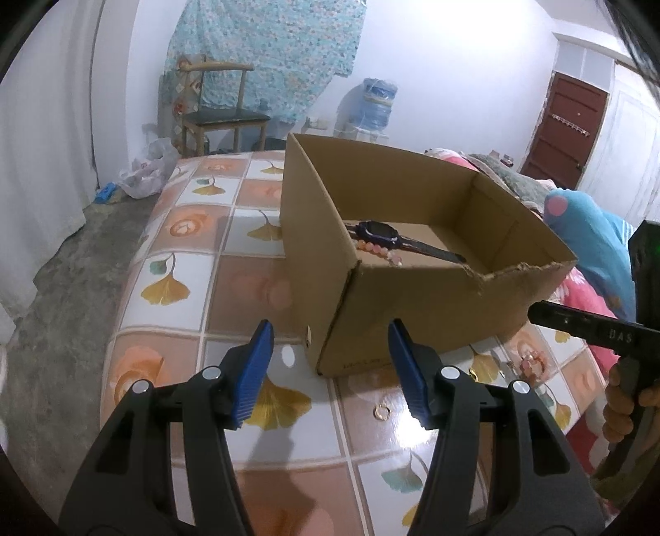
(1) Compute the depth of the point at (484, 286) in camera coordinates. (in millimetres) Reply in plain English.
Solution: The camera is separated from the point at (484, 286) by 129 millimetres.
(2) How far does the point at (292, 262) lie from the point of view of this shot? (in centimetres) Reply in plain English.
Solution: Looking through the camera, the point at (292, 262) is about 22.3 centimetres away.
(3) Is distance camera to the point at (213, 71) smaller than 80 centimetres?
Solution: no
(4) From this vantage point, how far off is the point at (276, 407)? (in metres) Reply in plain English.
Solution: The point at (276, 407) lies at roughly 0.148 metres from the camera.
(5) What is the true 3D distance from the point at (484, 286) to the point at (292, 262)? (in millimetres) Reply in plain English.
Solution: The point at (484, 286) and the point at (292, 262) are 157 millimetres apart.
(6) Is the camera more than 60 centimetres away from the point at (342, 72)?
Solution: yes
